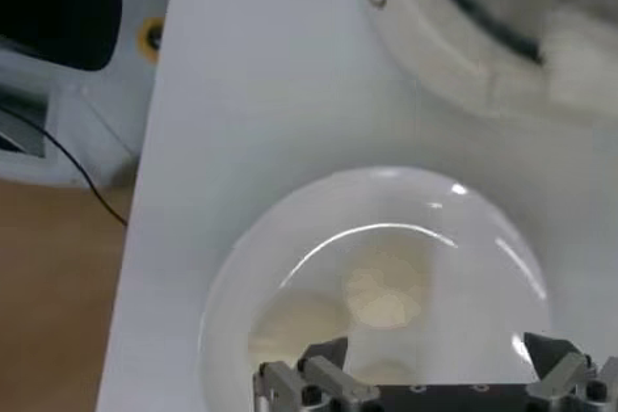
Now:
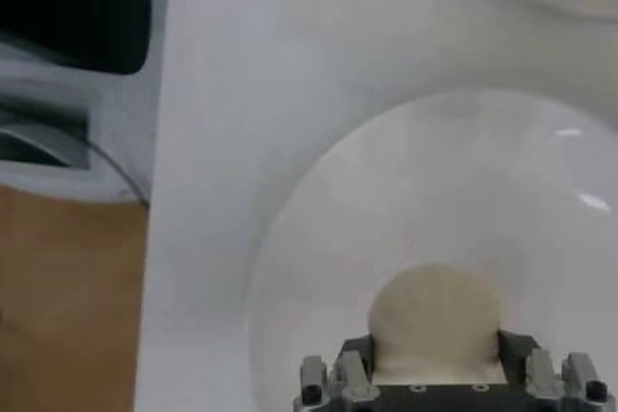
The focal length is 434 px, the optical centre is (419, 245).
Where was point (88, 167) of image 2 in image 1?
[43, 155]
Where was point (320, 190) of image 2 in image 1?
[267, 231]
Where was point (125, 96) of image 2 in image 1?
[86, 91]
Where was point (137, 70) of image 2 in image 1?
[100, 68]
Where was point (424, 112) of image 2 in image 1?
[351, 178]
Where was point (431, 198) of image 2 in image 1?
[352, 240]
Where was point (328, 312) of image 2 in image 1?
[265, 322]
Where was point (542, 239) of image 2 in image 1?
[436, 276]
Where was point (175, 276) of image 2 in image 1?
[144, 285]
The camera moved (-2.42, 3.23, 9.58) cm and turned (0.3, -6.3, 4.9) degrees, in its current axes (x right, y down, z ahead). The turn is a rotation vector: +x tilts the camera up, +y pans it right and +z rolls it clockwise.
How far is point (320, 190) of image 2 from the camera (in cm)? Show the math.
Same point in image 1: (267, 231)
Lens distortion: small
Without the rotation = (267, 231) rotated by (-0.3, 6.3, -4.9) degrees = (318, 244)
Parallax in y = 244 - 190 = 54 px
Pixels from centre = 244 - 245 = -1 px
Depth = (focal length · move down - pixels from centre · move ahead) / parallax = (434 · 3.23 - (-1) · 9.58) / 54 = (1401.82 - (-9.58)) / 54 = 1411.4 / 54 = 26.1 cm
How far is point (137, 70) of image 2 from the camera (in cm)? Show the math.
Same point in image 1: (100, 68)
Lens distortion: small
Without the rotation = (100, 68) rotated by (-0.3, 6.3, -4.9) degrees = (156, 107)
Parallax in y = 107 - 70 = 37 px
Pixels from centre = 107 - 245 = -138 px
Depth = (focal length · move down - pixels from centre · move ahead) / parallax = (434 · 3.23 - (-138) · 9.58) / 37 = (1401.82 - (-1322.04)) / 37 = 2723.86 / 37 = 73.6 cm
